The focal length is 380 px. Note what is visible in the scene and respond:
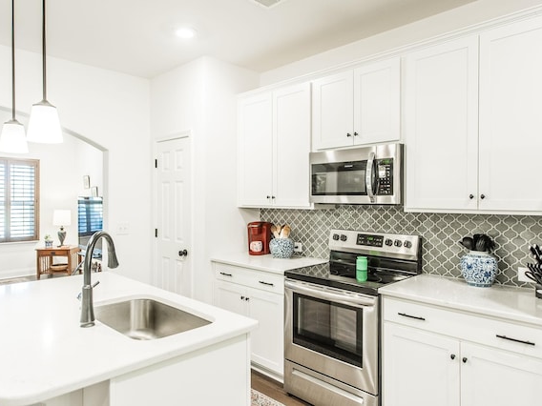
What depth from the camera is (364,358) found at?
233 cm

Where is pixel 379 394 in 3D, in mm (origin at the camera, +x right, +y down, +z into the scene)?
(657, 1162, 2316)

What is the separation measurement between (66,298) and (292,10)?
2.28 metres

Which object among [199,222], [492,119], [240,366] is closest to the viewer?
[240,366]

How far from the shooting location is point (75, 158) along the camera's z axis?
7.71 meters

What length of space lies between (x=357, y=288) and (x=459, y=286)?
614 mm

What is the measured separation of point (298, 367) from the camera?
2.72 metres

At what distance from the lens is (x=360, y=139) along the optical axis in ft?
8.94

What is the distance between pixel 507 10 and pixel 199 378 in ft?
8.97

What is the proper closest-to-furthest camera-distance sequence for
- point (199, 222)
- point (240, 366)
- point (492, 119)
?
1. point (240, 366)
2. point (492, 119)
3. point (199, 222)

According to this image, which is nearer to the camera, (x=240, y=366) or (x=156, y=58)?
(x=240, y=366)

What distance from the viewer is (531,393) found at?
1786 mm

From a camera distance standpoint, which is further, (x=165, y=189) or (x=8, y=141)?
(x=165, y=189)

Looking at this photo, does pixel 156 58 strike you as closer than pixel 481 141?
No

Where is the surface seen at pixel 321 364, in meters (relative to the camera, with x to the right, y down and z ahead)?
(0.34, 1.09, 2.56)

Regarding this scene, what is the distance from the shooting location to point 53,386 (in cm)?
113

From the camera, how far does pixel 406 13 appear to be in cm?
266

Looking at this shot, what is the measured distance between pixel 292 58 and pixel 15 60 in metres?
2.38

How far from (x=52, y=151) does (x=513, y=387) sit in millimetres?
7981

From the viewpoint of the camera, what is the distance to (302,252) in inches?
138

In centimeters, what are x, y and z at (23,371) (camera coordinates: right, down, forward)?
(-79, 54, 121)

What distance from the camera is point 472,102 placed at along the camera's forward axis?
87.5 inches

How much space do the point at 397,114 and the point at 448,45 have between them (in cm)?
49
